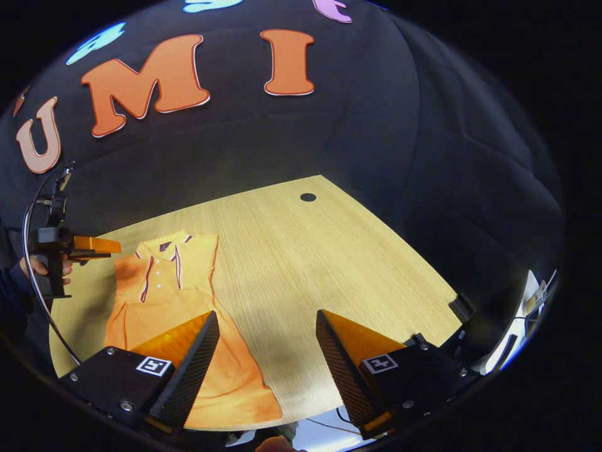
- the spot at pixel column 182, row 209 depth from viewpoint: 59.7 cm
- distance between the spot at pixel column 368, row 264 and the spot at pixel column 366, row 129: 51.2 cm
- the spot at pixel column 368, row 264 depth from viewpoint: 38.9 cm
